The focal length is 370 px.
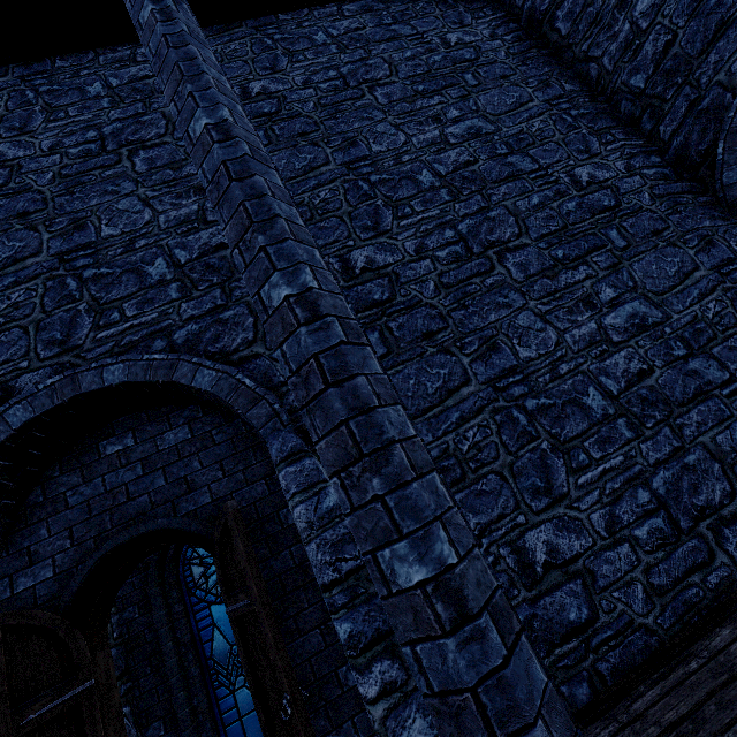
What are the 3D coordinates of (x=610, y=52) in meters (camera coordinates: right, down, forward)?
(3.65, -4.76, 5.55)

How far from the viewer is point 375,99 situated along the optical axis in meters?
5.55

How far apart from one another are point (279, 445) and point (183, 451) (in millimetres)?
1421

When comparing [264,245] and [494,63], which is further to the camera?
[494,63]

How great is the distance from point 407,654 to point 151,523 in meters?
3.15

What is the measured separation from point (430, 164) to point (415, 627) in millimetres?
5301

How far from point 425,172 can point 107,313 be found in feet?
14.0

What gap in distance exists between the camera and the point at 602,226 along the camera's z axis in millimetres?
4797

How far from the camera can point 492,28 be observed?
649 cm

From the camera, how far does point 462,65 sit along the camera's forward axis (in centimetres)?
601

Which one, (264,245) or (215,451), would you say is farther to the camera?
(215,451)

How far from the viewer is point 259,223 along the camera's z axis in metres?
2.18

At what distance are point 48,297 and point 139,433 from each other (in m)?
1.73

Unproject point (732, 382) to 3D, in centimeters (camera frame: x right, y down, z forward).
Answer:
(396, 16, 400)

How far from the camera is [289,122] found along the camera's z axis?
5242 mm

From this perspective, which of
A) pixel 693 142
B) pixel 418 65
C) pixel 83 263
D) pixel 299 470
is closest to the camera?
pixel 299 470

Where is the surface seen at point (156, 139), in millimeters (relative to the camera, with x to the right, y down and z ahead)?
(-2867, -3085, 4973)

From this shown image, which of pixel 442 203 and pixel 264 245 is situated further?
pixel 442 203

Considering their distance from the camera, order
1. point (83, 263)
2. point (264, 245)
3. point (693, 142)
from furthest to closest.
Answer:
point (693, 142), point (83, 263), point (264, 245)

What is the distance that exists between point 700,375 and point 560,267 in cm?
189

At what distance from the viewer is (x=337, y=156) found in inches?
198

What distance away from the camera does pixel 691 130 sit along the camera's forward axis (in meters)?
5.05

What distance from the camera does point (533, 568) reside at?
317 centimetres
